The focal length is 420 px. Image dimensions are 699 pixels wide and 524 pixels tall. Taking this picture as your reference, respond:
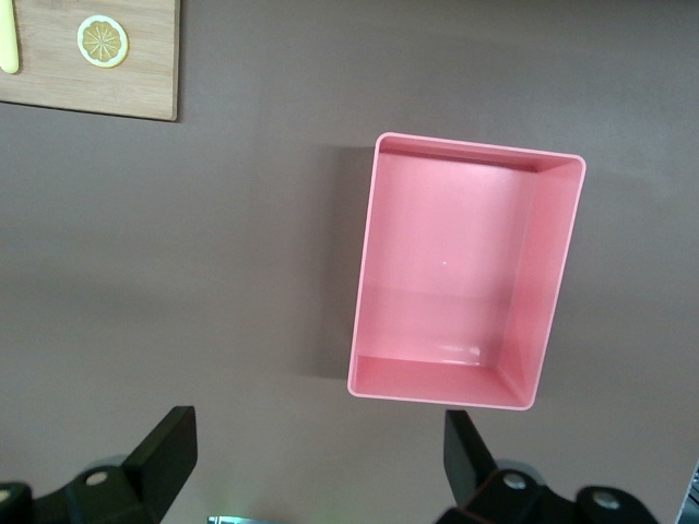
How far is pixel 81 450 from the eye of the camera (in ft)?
2.12

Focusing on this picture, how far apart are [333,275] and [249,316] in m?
0.14

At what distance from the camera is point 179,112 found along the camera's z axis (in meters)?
0.55

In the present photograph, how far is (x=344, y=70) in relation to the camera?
1.767 ft

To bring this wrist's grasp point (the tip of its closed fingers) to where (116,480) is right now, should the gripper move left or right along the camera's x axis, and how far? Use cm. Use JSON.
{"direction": "left", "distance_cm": 4.8}

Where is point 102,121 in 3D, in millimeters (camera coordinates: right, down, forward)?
(-325, -185, 544)

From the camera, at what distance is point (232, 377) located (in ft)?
2.05

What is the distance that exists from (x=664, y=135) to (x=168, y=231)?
68.6cm

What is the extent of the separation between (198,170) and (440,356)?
1.412 ft

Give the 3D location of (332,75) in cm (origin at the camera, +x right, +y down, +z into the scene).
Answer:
(-2.5, -24.1, 54.0)

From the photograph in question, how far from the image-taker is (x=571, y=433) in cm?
66.0

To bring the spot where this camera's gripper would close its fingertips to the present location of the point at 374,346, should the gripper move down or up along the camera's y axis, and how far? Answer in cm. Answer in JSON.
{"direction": "down", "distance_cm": 6.2}

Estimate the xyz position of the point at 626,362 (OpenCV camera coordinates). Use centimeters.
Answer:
(41.7, 15.1, 63.6)

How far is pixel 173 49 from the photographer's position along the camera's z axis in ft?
1.70

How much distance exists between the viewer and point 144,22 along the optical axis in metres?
0.51

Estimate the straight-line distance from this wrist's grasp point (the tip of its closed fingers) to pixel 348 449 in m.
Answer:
0.54

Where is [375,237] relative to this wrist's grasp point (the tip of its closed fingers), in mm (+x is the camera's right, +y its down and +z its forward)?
(43, -96, 421)

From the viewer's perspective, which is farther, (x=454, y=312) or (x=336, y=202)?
(x=454, y=312)

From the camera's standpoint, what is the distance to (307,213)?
57.7 centimetres

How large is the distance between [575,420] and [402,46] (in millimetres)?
607

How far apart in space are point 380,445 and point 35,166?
62.9 cm

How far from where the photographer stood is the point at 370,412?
643mm

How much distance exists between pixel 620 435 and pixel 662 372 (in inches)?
4.63

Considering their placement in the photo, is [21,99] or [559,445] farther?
[559,445]
